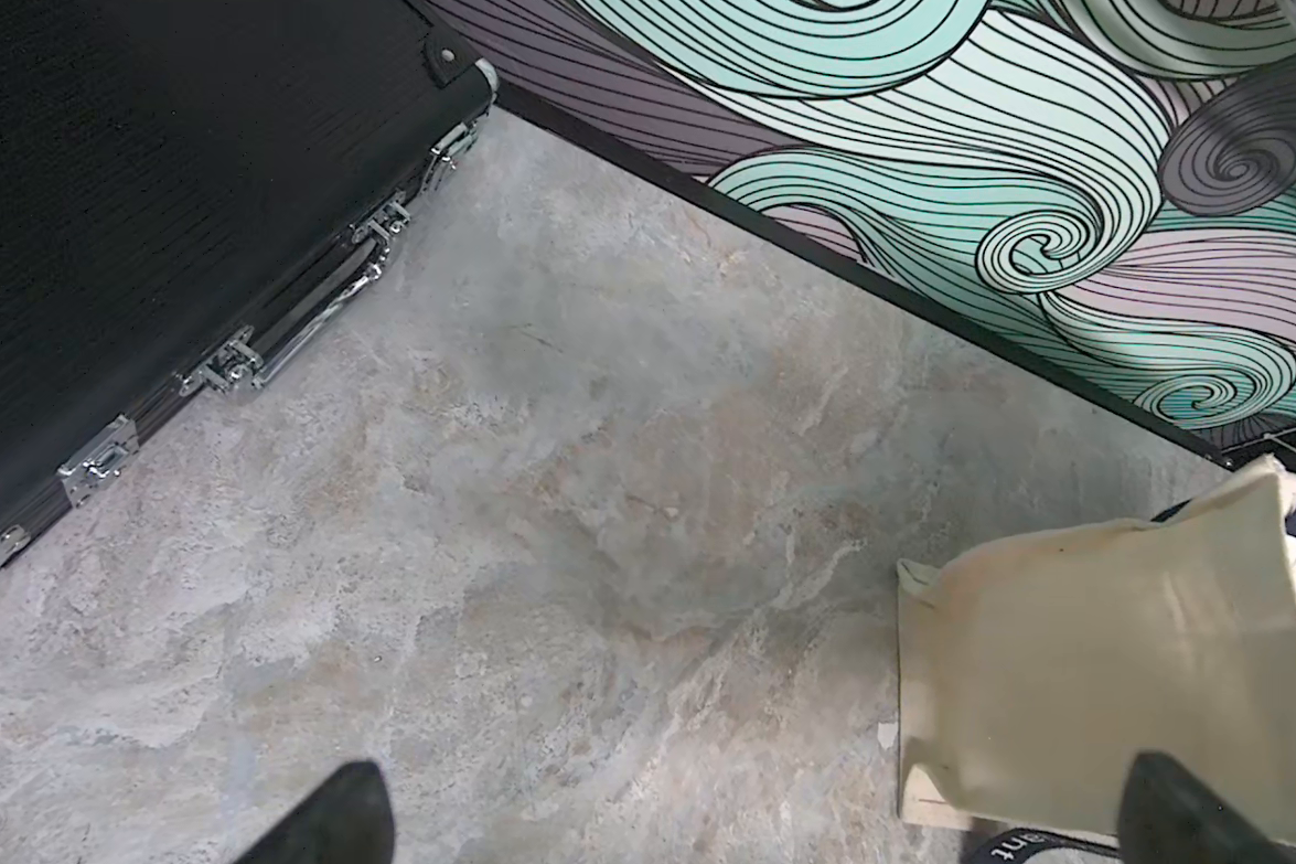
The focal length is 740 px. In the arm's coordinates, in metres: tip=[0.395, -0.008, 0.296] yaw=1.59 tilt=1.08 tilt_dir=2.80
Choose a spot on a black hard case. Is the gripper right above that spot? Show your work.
Black hard case: at (52, 141)
Where the gripper would land: (371, 789)
Gap right in the image ≈ -0.163 m
Gap up in the image ≈ 0.197 m
Image right, in the arm's axes = (cos(yaw), sin(yaw)) = (cos(1.59), sin(1.59)) = (-0.019, 1.000)
Image up, in the arm's axes = (-sin(yaw), cos(yaw)) = (-1.000, -0.019)
Move = gap right × image right + gap up × image up = -0.163 × (-0.019, 1.000) + 0.197 × (-1.000, -0.019) = (-0.194, -0.167) m
Goal = tip + move = (0.395, -0.008) + (-0.194, -0.167) = (0.201, -0.175) m
Distance to move = √((-0.194)² + (-0.167)²) = 0.256 m
Lined up (within 0.02 m)? 0.256 ≥ 0.02, so no
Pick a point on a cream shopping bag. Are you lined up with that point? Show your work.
Cream shopping bag: at (1082, 669)
Where the gripper would land: (371, 789)
Gap right in the image ≈ 0.303 m
Gap up in the image ≈ 0.050 m
Image right, in the arm's axes = (cos(yaw), sin(yaw)) = (cos(1.59), sin(1.59)) = (-0.019, 1.000)
Image up, in the arm's axes = (-sin(yaw), cos(yaw)) = (-1.000, -0.019)
Move = gap right × image right + gap up × image up = 0.303 × (-0.019, 1.000) + 0.050 × (-1.000, -0.019) = (-0.056, 0.302) m
Goal = tip + move = (0.395, -0.008) + (-0.056, 0.302) = (0.339, 0.294) m
Distance to move = √((-0.056)² + 0.302²) = 0.307 m
Lined up (within 0.02 m)? 0.307 ≥ 0.02, so no
